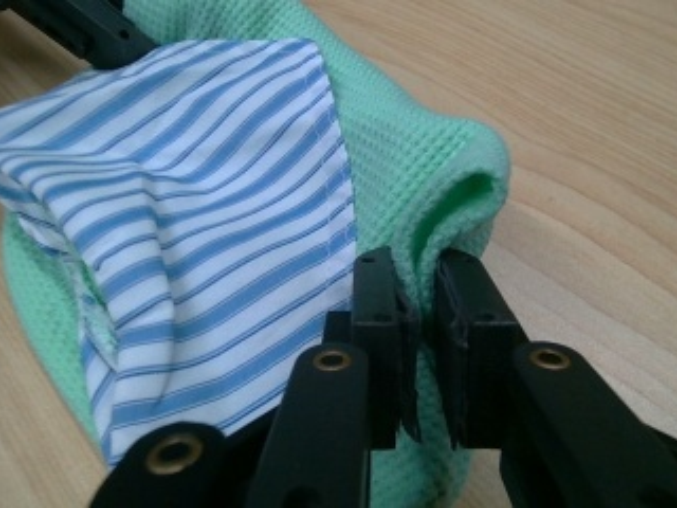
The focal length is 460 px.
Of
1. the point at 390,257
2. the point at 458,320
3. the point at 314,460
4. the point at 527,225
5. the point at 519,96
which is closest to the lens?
the point at 314,460

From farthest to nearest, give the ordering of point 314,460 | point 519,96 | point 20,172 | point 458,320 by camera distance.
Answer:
point 519,96
point 20,172
point 458,320
point 314,460

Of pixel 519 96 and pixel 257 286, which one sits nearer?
pixel 257 286

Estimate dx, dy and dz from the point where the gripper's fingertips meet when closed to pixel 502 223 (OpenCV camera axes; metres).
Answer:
(0.033, -0.016, 0.029)

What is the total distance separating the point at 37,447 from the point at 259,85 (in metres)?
0.12

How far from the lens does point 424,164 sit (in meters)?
0.10

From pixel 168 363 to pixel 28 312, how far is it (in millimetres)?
52

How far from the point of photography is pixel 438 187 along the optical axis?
0.302ft

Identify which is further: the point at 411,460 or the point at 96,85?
the point at 96,85

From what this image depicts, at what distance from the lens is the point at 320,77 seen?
0.14 meters

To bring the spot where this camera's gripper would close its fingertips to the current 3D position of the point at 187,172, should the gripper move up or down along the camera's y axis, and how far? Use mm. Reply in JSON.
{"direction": "up", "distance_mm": 31}

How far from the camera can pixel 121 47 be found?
14.4 centimetres

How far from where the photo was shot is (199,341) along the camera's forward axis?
4.00 inches

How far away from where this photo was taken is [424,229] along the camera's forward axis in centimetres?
9.5

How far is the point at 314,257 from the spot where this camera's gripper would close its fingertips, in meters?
0.03

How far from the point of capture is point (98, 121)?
140mm

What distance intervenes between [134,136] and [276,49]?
5.1 cm

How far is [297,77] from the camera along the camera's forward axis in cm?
14.0

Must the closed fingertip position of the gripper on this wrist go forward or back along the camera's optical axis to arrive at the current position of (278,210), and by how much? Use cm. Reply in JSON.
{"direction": "forward", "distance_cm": 1.8}

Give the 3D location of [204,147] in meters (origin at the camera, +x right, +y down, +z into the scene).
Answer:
(-0.040, -0.032, 0.142)

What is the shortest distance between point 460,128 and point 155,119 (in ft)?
0.31

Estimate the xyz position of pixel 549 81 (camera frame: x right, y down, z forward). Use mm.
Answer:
(80, -65, 167)

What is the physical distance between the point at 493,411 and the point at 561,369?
0.046ft

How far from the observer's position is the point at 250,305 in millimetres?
109

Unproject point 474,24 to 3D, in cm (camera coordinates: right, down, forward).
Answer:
(5.7, -9.6, 18.7)

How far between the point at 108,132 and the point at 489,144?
4.36 inches

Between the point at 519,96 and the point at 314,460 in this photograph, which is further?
the point at 519,96
